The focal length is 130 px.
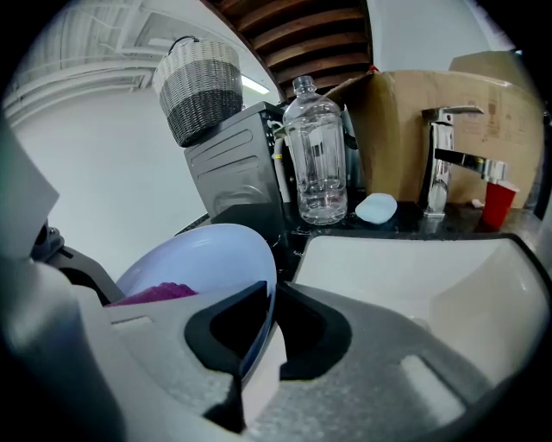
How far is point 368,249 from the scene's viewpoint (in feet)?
0.505

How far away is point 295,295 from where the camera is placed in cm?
8.1

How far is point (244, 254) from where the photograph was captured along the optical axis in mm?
166

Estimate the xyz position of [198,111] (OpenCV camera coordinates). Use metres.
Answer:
(-0.284, -0.403, 0.370)

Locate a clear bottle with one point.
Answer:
(318,165)

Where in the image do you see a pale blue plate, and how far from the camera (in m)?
[194,255], 0.197 m

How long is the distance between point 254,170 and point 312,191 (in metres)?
0.329

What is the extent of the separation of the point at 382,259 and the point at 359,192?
3.603 feet

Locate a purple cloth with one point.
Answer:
(156, 294)

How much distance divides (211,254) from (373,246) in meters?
0.243

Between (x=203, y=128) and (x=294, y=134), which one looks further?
(x=203, y=128)

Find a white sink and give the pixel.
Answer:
[405,268]

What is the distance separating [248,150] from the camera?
43.2 centimetres

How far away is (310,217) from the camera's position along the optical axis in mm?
218

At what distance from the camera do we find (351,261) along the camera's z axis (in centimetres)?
15.0

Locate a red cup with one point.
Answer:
(499,203)

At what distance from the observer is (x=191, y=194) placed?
1.757m

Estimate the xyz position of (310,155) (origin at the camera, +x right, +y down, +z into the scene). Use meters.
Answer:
(0.051, -0.087, 0.168)

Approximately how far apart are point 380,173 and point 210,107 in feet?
1.978

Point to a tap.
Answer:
[440, 165]

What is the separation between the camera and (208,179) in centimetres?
59.8

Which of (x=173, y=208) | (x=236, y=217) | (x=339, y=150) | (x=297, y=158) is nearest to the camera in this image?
(x=339, y=150)

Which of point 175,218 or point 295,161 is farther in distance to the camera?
point 175,218
